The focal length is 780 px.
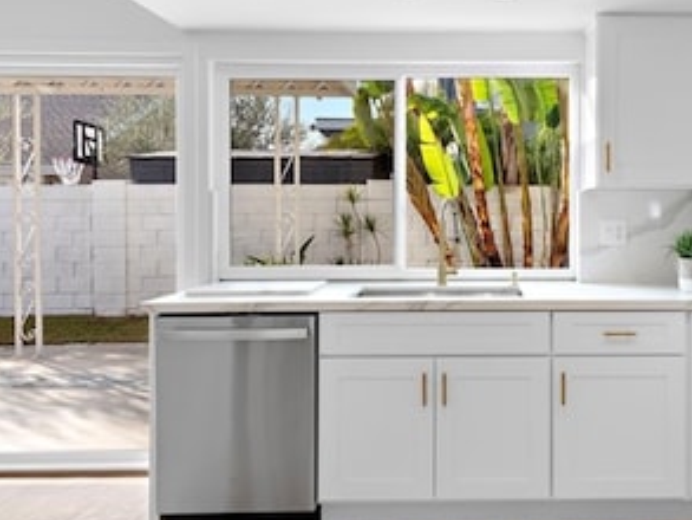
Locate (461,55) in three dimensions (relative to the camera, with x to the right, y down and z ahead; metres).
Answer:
(0.55, -0.97, 3.63)

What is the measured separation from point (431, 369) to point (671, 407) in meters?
0.94

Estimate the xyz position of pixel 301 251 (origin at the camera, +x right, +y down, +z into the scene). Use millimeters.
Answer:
(-204, -44, 3950)

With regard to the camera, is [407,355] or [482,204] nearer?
[407,355]

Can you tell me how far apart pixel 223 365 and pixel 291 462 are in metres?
0.45

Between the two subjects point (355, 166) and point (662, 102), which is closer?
point (662, 102)

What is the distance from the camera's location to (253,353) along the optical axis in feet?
10.3

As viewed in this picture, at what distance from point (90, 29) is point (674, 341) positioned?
9.68ft

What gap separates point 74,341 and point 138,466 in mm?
680

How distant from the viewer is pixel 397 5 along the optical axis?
10.4 ft

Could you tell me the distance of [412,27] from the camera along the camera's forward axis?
139 inches

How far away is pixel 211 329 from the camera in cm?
316

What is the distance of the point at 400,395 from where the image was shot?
306cm

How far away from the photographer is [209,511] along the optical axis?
3.18 meters

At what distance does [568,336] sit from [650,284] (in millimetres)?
766

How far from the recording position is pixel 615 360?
2.92 metres

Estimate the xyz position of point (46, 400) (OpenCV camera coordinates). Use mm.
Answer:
(-1413, 671, 4144)

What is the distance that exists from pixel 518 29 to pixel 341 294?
1.45 m

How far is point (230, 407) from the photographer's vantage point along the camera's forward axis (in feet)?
10.3

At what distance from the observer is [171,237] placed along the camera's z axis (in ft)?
13.0

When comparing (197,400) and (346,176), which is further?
(346,176)
